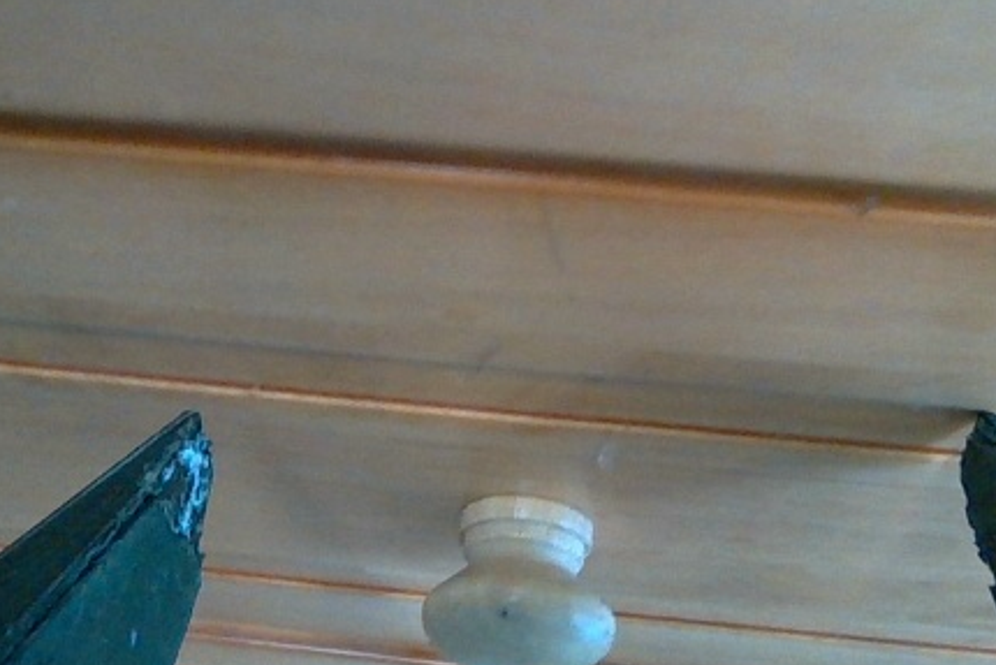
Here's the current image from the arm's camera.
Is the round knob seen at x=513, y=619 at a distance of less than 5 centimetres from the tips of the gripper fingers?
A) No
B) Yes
B
